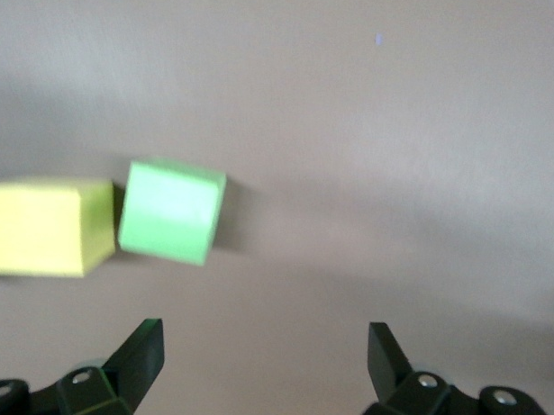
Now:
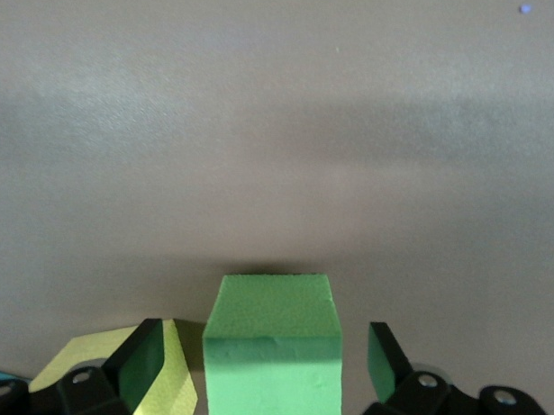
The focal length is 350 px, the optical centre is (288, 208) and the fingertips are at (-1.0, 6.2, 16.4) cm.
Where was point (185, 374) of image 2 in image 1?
[109, 217]
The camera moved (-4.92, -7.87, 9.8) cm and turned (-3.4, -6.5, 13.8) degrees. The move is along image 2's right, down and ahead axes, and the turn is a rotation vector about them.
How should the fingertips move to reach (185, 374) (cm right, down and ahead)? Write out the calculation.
In image 1: (109, 217)
Lens distortion: small
Corrected for the turn = (109, 217) rotated by (3.4, 6.5, -13.8) degrees = (161, 232)
Parallax in y = 232 - 374 = -142 px
Pixels from centre = 232 - 208 = 24 px
Depth = (focal length · move down - pixels from centre · move ahead) / parallax = (350 · (-7.87) - 24 · 9.8) / (-142) = (-2754.5 - 235.2) / (-142) = -2989.7 / (-142) = 21.1 cm
Right of the camera = (x - centre x) · depth / focal length = (185 - 288) · 21.1 / 350 = -6.2 cm
Down from the camera = (y - centre y) · depth / focal length = (374 - 208) · 21.1 / 350 = 10.0 cm
From the fingertips = (right, down, depth) - fingertips = (-6.2, 10.0, 21.1) - (-1.0, 6.2, 16.4) = (-5.2, 3.8, 4.7) cm
Between the fingers? no
